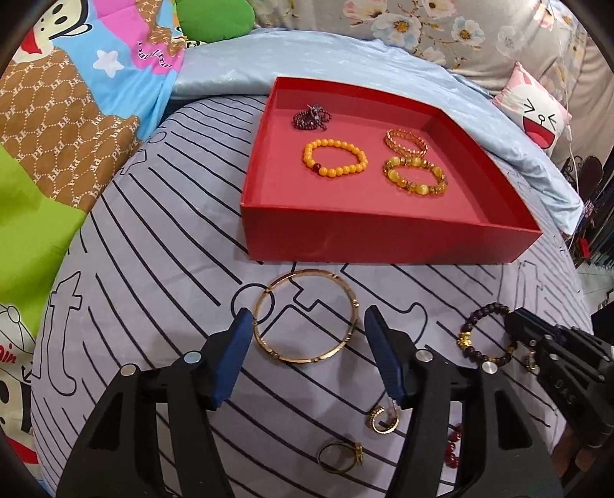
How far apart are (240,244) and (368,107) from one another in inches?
10.21

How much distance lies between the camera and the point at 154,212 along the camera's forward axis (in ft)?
0.516

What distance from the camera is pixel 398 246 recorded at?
13.5 centimetres

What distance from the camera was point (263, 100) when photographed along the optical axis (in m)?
0.288

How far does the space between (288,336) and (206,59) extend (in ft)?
1.654

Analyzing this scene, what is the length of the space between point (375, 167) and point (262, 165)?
112 millimetres

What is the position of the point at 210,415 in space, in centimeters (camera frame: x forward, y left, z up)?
(9.2, 5.0, -8.7)

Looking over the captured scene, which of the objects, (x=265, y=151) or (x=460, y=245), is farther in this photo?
(x=265, y=151)

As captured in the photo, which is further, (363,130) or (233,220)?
(363,130)

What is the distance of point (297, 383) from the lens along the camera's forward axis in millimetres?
110

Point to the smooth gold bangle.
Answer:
[306, 315]

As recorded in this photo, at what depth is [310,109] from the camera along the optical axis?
9.90 inches

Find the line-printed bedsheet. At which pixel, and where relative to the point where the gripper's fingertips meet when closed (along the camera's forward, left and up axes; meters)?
[161,245], offset (0.012, 0.102, 0.037)

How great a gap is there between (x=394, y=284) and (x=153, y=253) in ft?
0.545

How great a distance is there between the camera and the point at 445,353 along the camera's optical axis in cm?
12.4

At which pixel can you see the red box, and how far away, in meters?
(383, 241), 0.130 meters

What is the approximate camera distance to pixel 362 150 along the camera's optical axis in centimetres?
23.5

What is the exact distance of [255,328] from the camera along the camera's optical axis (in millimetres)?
124

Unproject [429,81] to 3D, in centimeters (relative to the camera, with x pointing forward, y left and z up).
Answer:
(46.4, -33.7, 46.2)

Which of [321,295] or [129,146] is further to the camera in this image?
[129,146]
